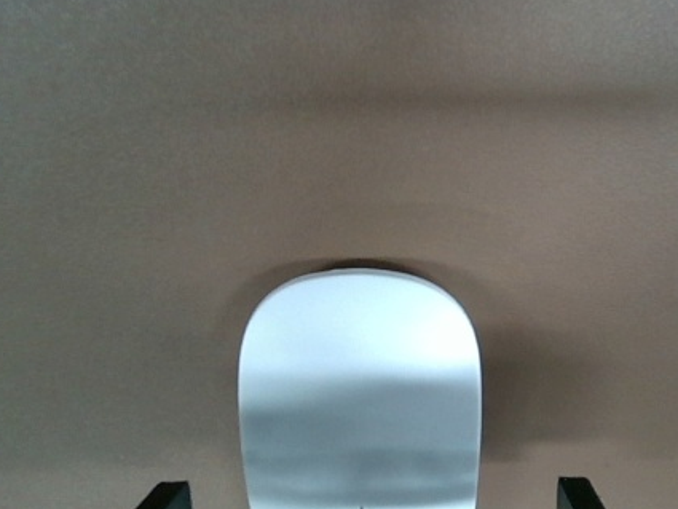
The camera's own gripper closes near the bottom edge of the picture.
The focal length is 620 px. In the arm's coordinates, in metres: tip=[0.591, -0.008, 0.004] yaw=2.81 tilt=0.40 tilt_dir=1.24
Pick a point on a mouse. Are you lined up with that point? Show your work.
Mouse: at (361, 434)
Spot straight below the gripper: (377, 488)
Offset right in the picture: about -0.003 m
Offset up in the picture: about 0.018 m
Picture right, in the arm's axes = (cos(yaw), sin(yaw)) = (cos(2.81), sin(2.81)) = (-0.946, 0.326)
Picture up, in the arm's axes = (-sin(yaw), cos(yaw)) = (-0.326, -0.946)
Move = offset right * picture right + offset up * picture up = -0.003 * (-0.946, 0.326) + 0.018 * (-0.326, -0.946) = (-0.003, -0.018) m
Target = tip + move = (0.591, -0.008) + (-0.003, -0.018) = (0.588, -0.026) m
Distance to move = sqrt((-0.003)^2 + (-0.018)^2) = 0.018 m
Lined up (within 0.02 m)? 0.018 < 0.02, so yes
